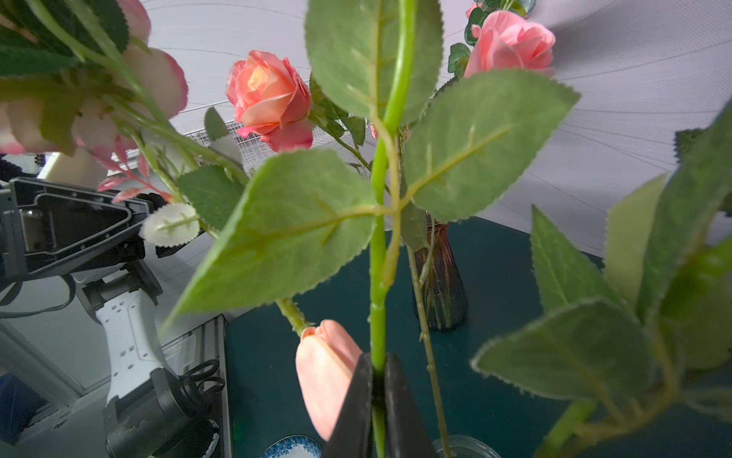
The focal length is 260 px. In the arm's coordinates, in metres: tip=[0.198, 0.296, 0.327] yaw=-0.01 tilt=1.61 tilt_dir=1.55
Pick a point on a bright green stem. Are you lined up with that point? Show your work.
Bright green stem: pixel (378, 258)
Going straight down, the gripper lands at: (373, 371)
Offset right in the picture ≈ 0.011 m
Offset up in the picture ≈ 0.005 m
Picture right, in the arm's axes = (cos(yaw), sin(yaw)) = (cos(-0.01), sin(-0.01)) = (1.000, -0.010)
Picture up, in the arm's axes = (-sin(yaw), cos(yaw)) = (0.010, 1.000)
Move = offset right * picture right + offset up * picture up = 0.011 * (1.000, -0.010) + 0.005 * (0.010, 1.000) = (0.011, 0.005) m
New position = tip + move = (0.198, 0.296) + (0.011, 0.005) = (0.209, 0.301) m
Length of the move = sqrt(0.011^2 + 0.005^2) = 0.012 m
Lined up (within 0.02 m)? 0.012 < 0.02, so yes
